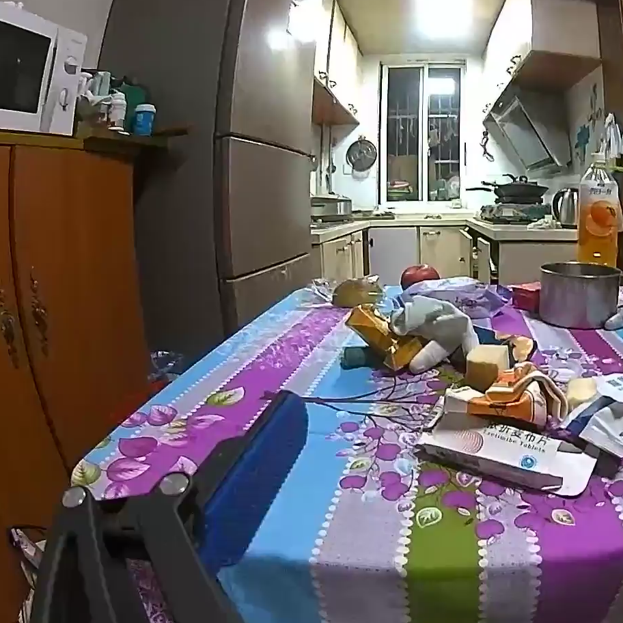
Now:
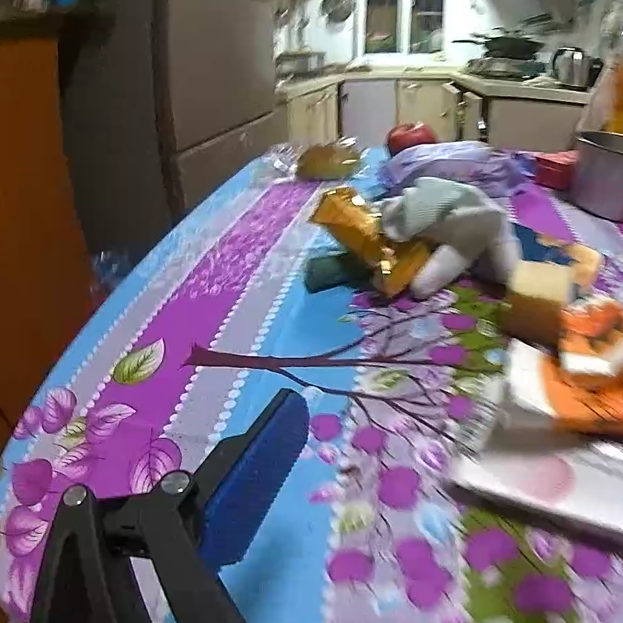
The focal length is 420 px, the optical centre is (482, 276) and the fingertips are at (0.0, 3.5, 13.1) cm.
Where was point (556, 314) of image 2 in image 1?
[495, 373]
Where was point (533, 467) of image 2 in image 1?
[460, 436]
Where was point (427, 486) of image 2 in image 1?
[404, 452]
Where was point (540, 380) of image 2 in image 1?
[470, 396]
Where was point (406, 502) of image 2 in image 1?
[390, 457]
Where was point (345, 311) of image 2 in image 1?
[367, 378]
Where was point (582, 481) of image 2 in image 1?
[487, 443]
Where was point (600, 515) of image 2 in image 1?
[496, 458]
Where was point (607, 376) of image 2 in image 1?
[510, 394]
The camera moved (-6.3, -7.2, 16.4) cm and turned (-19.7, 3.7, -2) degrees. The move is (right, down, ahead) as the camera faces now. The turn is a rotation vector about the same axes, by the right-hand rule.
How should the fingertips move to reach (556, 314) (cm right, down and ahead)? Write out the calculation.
In image 1: (495, 373)
Lens distortion: small
With the camera's turn undone = (495, 373) rotated by (19.7, -3.7, 2) degrees = (467, 227)
Shift in x = 467 - 556 = -89 px
Pixels from centre = 467 - 482 = -15 px
Depth = (focal length × move right - pixels from centre × move ahead) / shift = (420 × (-6.3) - (-15) × 16.4) / (-89) = (-2646 - (-246)) / (-89) = -2400 / (-89) = 27.0 cm
Right of the camera ≈ 4.9 cm
Down from the camera ≈ 2.5 cm
Offset = (right, down, depth) - fingertips = (4.9, 2.5, 27.0) - (0.0, 3.5, 13.1) = (4.9, -1.0, 13.9) cm
Between the fingers? no
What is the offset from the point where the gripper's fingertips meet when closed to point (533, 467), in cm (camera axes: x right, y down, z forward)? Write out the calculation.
In image 1: (460, 436)
Lens distortion: noticeable, but triangulation still works here
With the camera's turn undone = (460, 436) rotated by (19.7, -3.7, 2) degrees = (432, 284)
Shift in y = 284 - 467 = -183 px
Pixels from centre = 284 - 276 = 8 px
Depth = (focal length × move down - pixels from centre × move ahead) / shift = (420 × (-7.2) - 8 × 16.4) / (-183) = (-3024 - 131.2) / (-183) = -3155.2 / (-183) = 17.2 cm
Right of the camera ≈ 2.3 cm
Down from the camera ≈ 8.5 cm
Offset = (right, down, depth) - fingertips = (2.3, 8.5, 17.2) - (0.0, 3.5, 13.1) = (2.3, 5.0, 4.1) cm
Between the fingers? no
